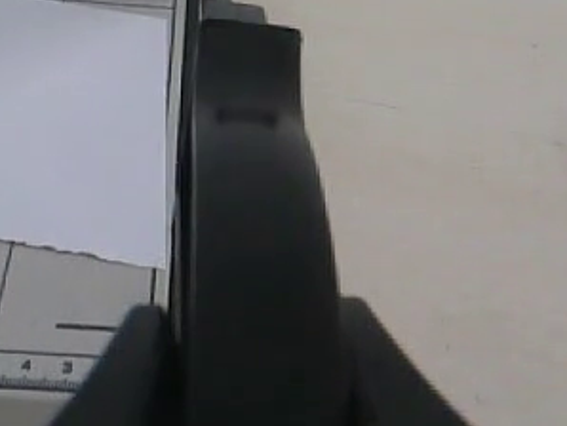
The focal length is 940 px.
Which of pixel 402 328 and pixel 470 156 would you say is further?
pixel 470 156

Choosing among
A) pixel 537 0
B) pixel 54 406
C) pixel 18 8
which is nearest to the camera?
pixel 54 406

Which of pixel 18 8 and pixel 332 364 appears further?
pixel 18 8

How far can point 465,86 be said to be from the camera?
0.398 metres

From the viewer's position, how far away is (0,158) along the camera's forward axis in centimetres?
28.5

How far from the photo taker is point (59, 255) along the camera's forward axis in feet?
0.874

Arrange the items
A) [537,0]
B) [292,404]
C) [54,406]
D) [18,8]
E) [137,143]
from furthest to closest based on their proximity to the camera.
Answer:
[537,0] > [18,8] > [137,143] > [54,406] > [292,404]

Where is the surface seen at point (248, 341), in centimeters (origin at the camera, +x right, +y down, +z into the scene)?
(-0.3, 1.2, 9.2)

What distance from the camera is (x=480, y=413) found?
11.78 inches

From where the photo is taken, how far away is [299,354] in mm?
92

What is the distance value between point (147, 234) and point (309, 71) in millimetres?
143

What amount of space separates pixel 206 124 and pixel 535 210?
0.271 meters

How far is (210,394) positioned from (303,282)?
15mm

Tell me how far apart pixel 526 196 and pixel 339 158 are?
0.234 feet

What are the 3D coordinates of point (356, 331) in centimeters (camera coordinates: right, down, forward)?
(0.8, 1.2, 10.0)

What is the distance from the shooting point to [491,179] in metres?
0.365

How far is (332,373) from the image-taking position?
0.301ft

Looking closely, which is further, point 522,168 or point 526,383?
point 522,168

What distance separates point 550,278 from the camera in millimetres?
337

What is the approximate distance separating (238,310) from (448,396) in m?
0.220

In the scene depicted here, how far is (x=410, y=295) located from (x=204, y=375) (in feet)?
0.786

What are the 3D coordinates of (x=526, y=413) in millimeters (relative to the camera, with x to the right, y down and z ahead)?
(74, 61, 302)

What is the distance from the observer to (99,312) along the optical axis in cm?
25.6
